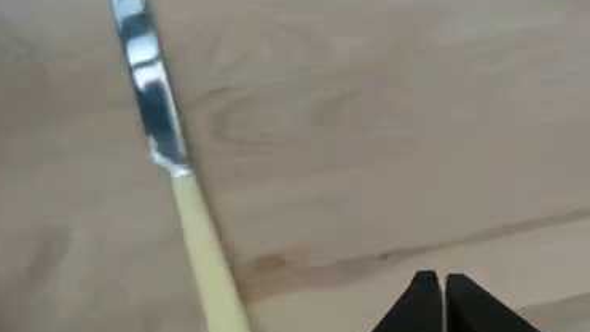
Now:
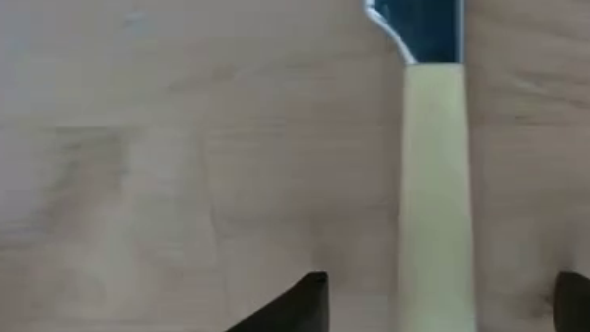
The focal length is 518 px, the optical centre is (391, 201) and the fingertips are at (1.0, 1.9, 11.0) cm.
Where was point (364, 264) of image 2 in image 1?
[178, 266]
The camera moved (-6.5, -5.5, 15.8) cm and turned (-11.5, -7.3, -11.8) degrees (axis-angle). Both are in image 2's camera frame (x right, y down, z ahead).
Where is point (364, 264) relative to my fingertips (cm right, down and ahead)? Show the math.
Match in image 1: (178, 266)
Lens distortion: small
Without the rotation = (178, 266) rotated by (11.5, 7.3, 11.8) degrees = (253, 125)
Shift in y = 125 - 264 = -139 px
Pixels from centre = 125 - 201 = -76 px
Depth = (focal length * move down - pixels from centre * move ahead) / shift = (518 * (-5.5) - (-76) * 15.8) / (-139) = (-2849 - (-1200.8)) / (-139) = -1648.2 / (-139) = 11.9 cm
Right of the camera = (x - centre x) * depth / focal length = (364 - 391) * 11.9 / 518 = -0.6 cm
Down from the camera = (y - centre y) * depth / focal length = (264 - 201) * 11.9 / 518 = 1.4 cm
Offset = (right, down, depth) - fingertips = (-0.6, 1.4, 11.9) - (1.0, 1.9, 11.0) = (-1.6, -0.5, 0.9) cm
If I closed now, would that point be between the fingertips? maybe
